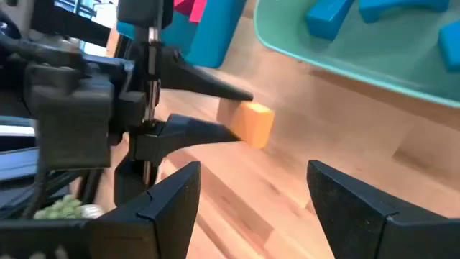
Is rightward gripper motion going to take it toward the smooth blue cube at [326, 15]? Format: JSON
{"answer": true}

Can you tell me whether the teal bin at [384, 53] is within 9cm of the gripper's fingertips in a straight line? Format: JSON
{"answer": false}

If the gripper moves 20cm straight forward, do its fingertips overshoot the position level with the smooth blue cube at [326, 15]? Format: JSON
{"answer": true}

